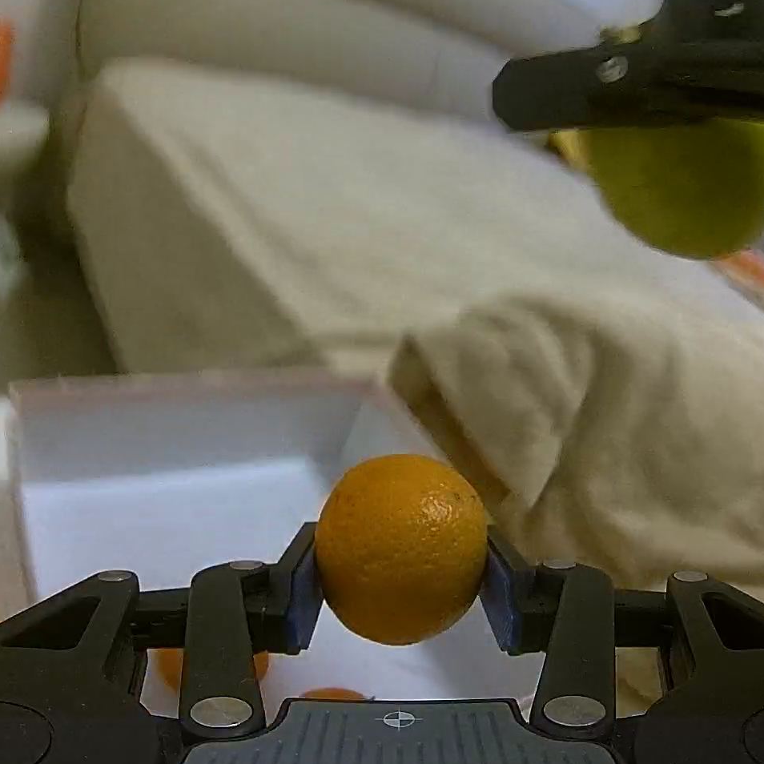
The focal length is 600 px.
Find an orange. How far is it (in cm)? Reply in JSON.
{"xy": [401, 535], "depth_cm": 11.9}
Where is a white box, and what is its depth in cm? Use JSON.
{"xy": [161, 480], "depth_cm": 28.5}
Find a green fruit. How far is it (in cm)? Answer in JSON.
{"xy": [695, 191], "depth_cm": 11.7}
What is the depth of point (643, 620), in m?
0.09
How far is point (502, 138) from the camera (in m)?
1.72
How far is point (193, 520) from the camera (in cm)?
28.3
